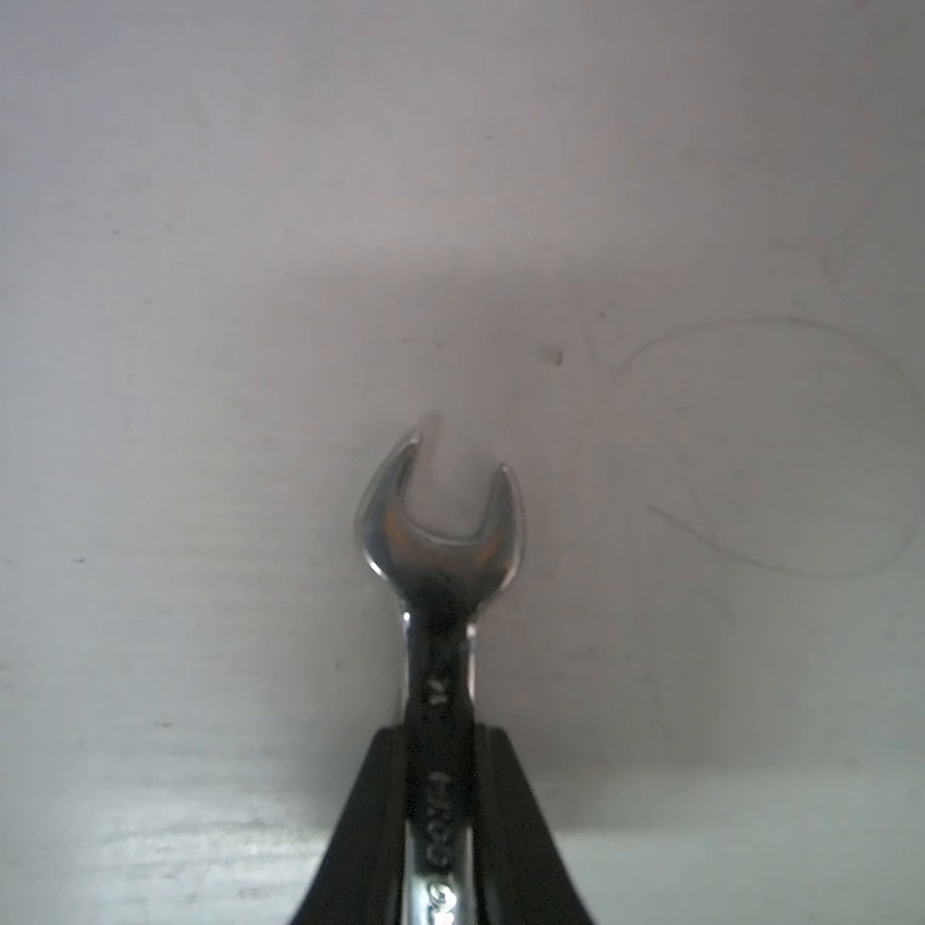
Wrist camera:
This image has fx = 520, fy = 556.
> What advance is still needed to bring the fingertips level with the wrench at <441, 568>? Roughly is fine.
approx. 10 millimeters
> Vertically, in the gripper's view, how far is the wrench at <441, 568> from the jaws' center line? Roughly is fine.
32 millimeters up
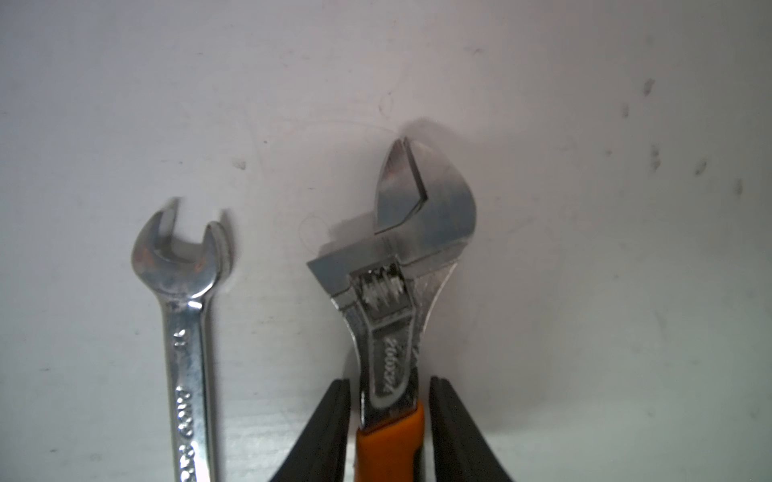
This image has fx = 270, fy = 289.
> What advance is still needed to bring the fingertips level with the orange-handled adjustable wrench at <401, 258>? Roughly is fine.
approx. 6 millimeters
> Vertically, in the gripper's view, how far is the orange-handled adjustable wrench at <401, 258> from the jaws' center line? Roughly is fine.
48 millimeters up
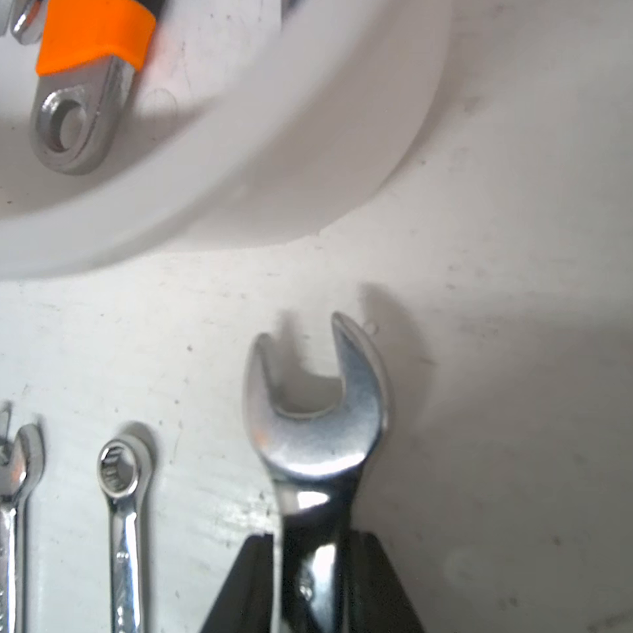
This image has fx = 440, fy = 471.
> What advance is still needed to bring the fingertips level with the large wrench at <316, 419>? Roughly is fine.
approx. 9 millimeters
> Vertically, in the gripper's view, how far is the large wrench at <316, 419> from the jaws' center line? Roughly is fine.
28 millimeters up
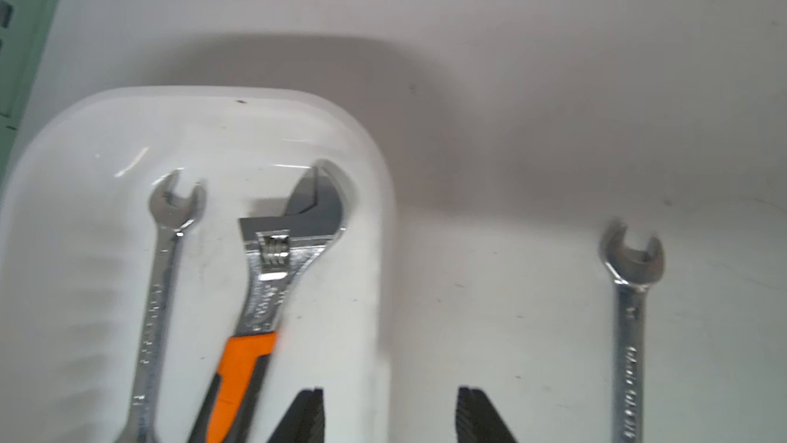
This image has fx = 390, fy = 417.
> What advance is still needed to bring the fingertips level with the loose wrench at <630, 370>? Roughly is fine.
approx. 73 millimeters
